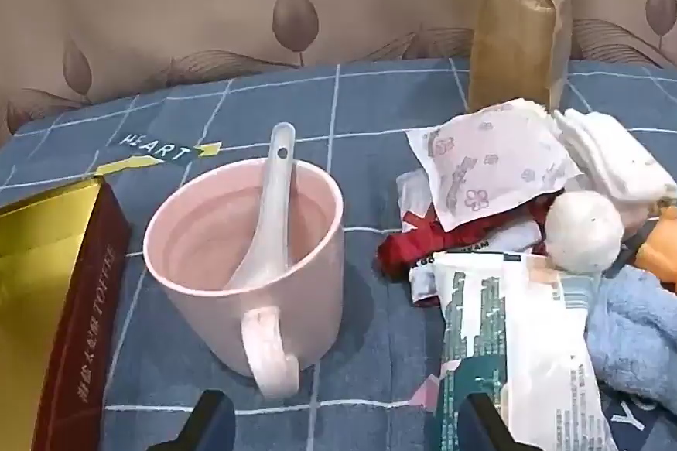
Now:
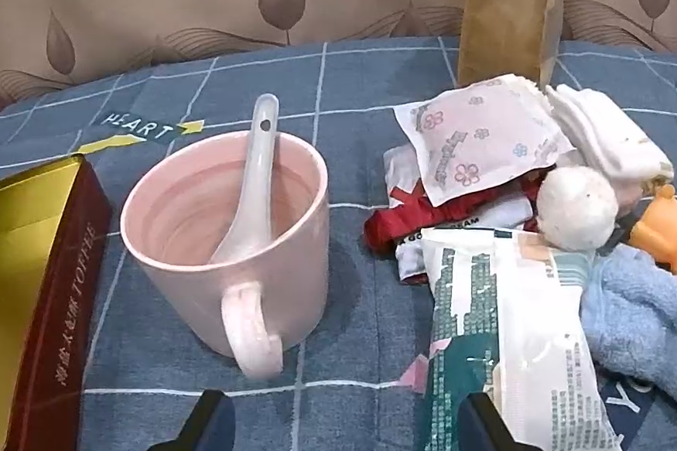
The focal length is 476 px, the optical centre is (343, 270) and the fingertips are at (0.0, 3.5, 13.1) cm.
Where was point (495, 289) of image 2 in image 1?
[504, 312]
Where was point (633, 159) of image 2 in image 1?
[639, 182]
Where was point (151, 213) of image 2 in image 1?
[171, 237]
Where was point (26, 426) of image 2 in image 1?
[50, 441]
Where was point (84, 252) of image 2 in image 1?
[104, 272]
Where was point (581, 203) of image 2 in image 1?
[587, 227]
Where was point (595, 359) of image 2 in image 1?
[599, 379]
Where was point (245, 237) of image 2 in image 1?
[263, 262]
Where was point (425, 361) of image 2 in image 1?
[435, 381]
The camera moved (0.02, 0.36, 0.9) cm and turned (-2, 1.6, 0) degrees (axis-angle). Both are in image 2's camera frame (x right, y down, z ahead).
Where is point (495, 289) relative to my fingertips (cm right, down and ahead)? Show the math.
In image 1: (504, 312)
Lens distortion: small
Corrected for the turn = (504, 312) rotated by (2, -1.6, 0) degrees = (489, 295)
Shift in x = 489 - 495 = -6 px, too small to triangulate
Depth by eye ≈ 20.6 cm
Right of the camera ≈ 6.8 cm
Down from the camera ≈ 0.9 cm
From the fingertips = (right, down, depth) - fingertips = (6.8, 0.9, 20.6) - (0.0, 3.5, 13.1) = (6.8, -2.6, 7.5) cm
Between the fingers? no
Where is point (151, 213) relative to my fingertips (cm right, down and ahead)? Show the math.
In image 1: (171, 237)
Lens distortion: small
Corrected for the turn = (171, 237) rotated by (2, -1.6, 0) degrees = (155, 220)
Shift in y = 220 - 213 = 7 px, too small to triangulate
Depth by eye ≈ 21.9 cm
Right of the camera ≈ -9.4 cm
Down from the camera ≈ -2.8 cm
From the fingertips = (right, down, depth) - fingertips = (-9.4, -2.8, 21.9) - (0.0, 3.5, 13.1) = (-9.4, -6.3, 8.8) cm
Between the fingers? no
